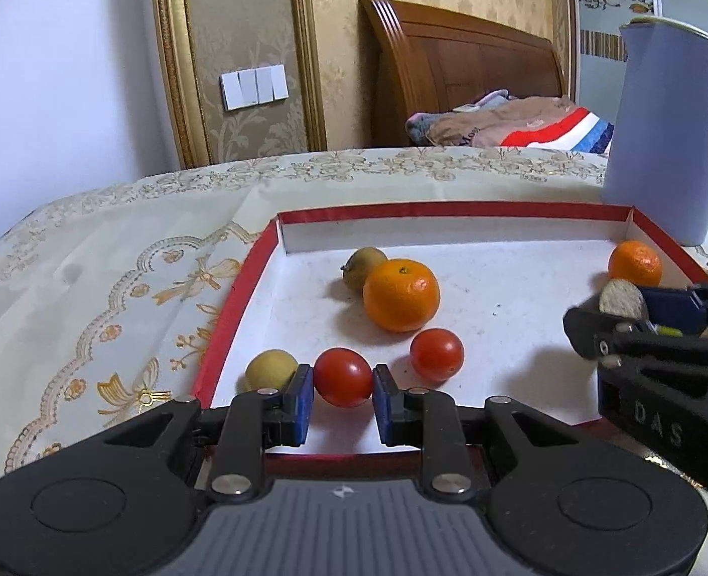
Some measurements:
The scene depth at the spot at 126,219 is 40.2 centimeters.
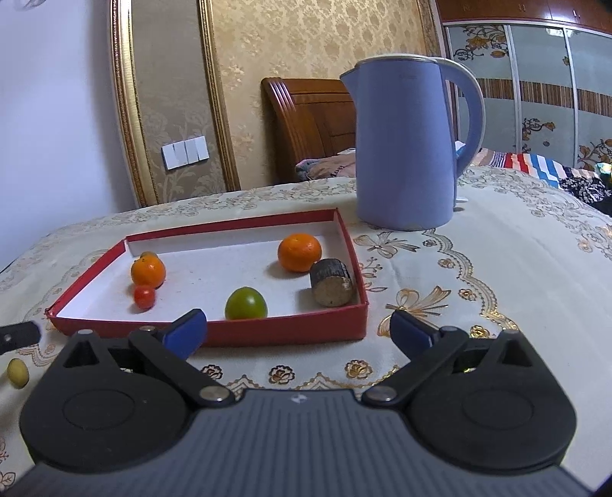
The scene depth at the spot at 214,318 is 25.0 centimeters.
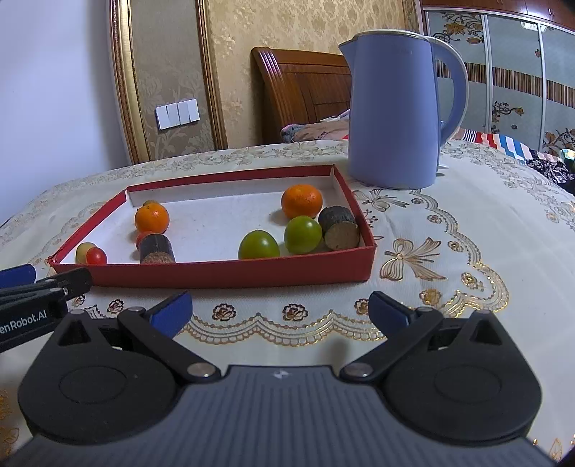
The scene depth at the spot at 326,141 is 63.4 centimeters.
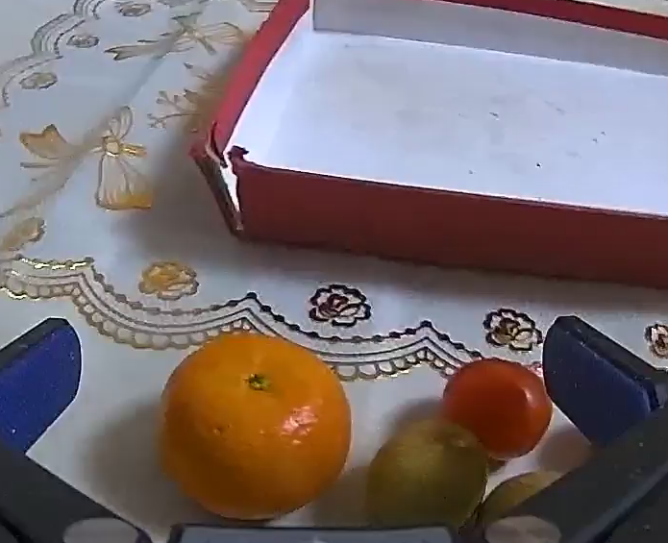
The scene depth at the spot at 75,113 is 29.8 centimeters.
